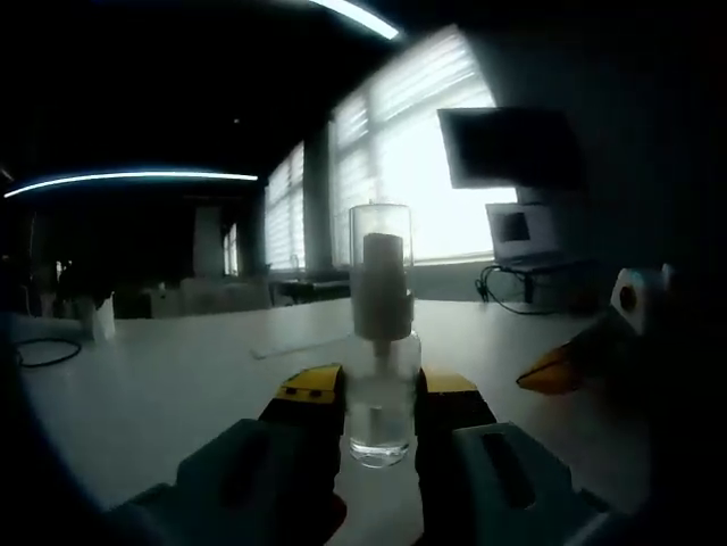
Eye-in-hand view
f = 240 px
Find the distance between point (359, 140) and the camera.
around 6.9ft
the camera and point (539, 369) more than 1ft apart? Answer yes or no.
no
Find the real distance, not the image one, between point (394, 113) and point (360, 196).
around 2.6ft
Can you tell how far point (266, 207) is from the camera?
around 14.0ft
